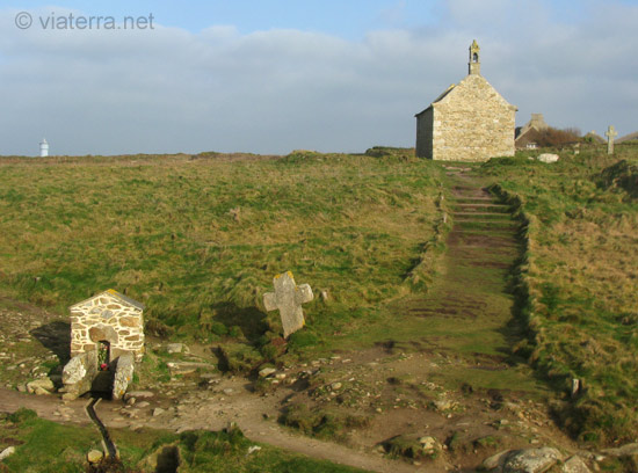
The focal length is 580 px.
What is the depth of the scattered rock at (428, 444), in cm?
876.6
